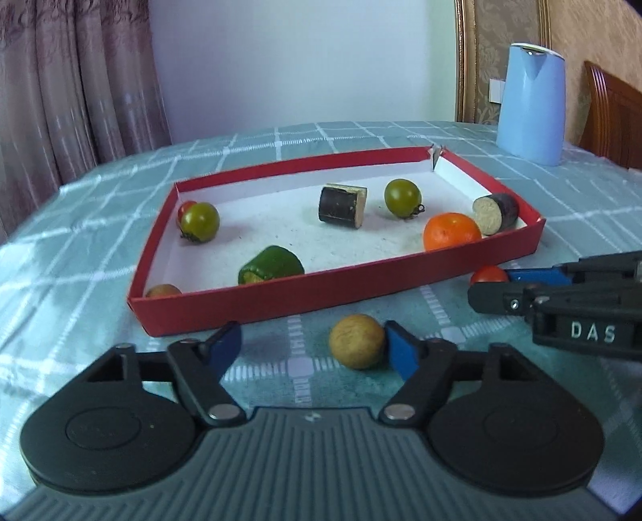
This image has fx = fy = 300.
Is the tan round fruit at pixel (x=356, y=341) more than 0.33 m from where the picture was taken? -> No.
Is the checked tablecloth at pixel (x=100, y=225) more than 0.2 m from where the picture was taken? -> Yes.
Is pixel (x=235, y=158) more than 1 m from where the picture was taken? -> No.
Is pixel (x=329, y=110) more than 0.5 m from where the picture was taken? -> Yes.
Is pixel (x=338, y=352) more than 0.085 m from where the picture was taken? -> Yes.
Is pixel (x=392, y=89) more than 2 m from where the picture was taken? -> No.
